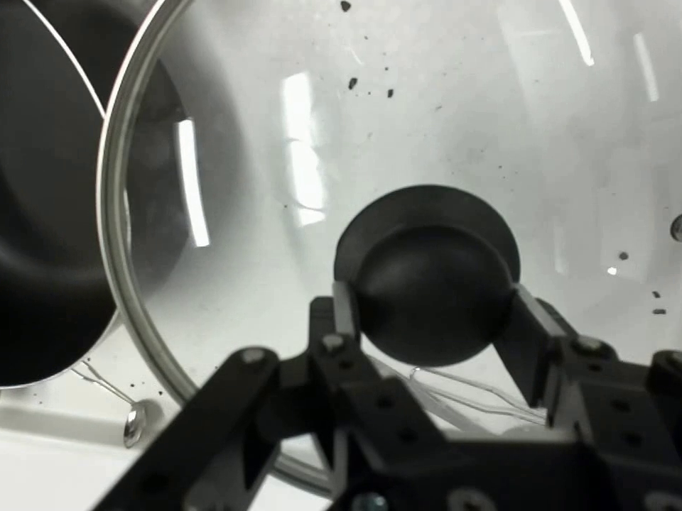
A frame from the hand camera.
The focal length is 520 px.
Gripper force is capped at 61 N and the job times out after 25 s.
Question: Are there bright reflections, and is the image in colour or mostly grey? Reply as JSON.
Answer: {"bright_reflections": true, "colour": "mostly grey"}

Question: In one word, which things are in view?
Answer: Cookware

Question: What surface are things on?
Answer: They are on a plain white surface with some small dark specks.

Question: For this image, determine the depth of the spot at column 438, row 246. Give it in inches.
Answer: 6.0

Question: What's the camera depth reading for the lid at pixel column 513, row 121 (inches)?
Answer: 11.8

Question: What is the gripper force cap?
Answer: 61 N

